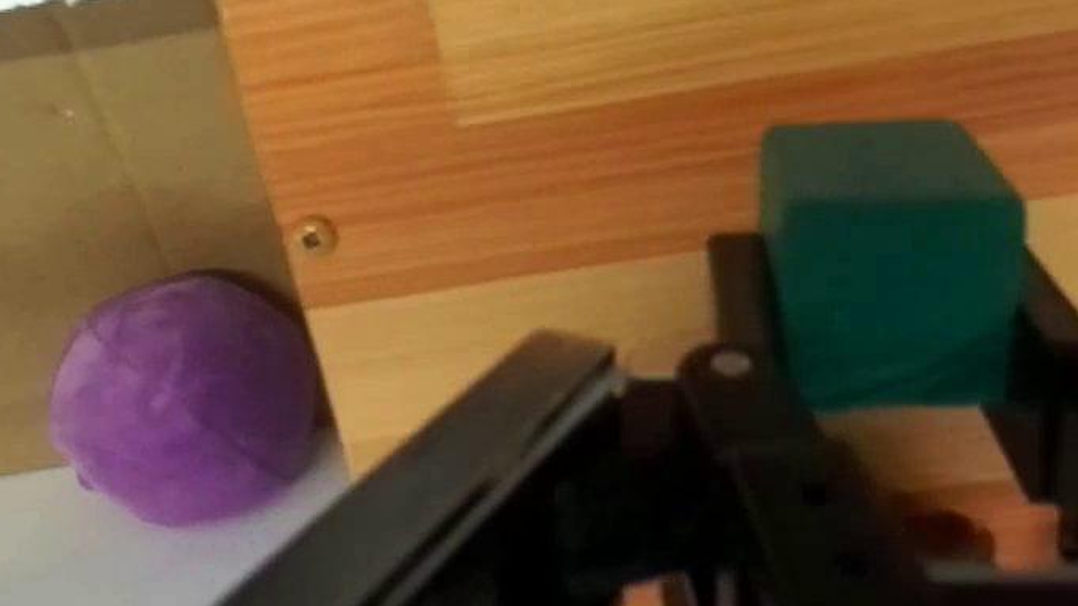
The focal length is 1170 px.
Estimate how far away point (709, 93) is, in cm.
20.7
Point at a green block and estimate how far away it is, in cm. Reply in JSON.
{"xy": [887, 201], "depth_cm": 14.3}
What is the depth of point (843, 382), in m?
0.146
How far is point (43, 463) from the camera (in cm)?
35.2
